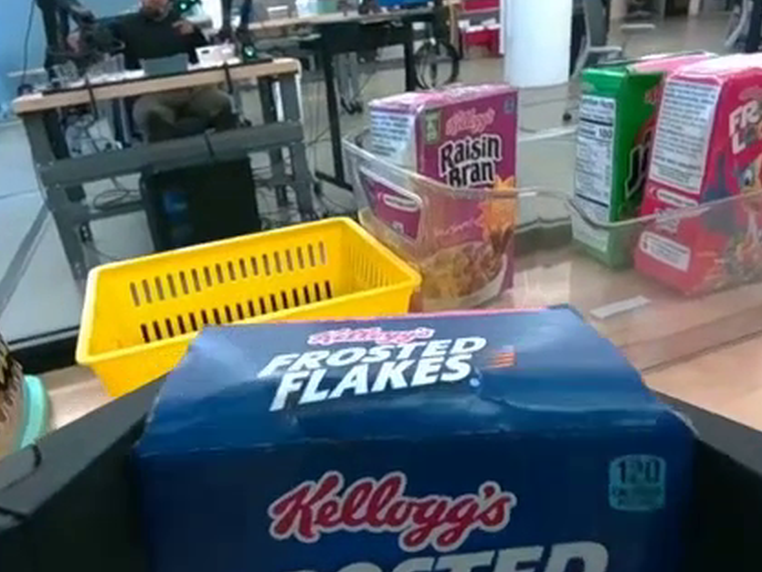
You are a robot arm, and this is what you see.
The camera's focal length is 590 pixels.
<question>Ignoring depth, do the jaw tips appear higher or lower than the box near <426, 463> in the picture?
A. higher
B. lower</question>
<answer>A. higher</answer>
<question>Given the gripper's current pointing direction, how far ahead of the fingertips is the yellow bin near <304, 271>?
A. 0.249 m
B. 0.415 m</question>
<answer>A. 0.249 m</answer>
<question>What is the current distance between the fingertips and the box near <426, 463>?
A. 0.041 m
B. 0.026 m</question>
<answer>A. 0.041 m</answer>
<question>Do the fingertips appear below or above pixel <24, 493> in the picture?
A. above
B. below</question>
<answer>A. above</answer>
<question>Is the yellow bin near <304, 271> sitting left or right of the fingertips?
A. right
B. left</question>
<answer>B. left</answer>
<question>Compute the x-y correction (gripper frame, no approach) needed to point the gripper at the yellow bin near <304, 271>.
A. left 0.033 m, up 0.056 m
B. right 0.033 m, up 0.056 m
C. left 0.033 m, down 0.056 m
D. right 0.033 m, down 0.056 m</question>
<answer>C. left 0.033 m, down 0.056 m</answer>
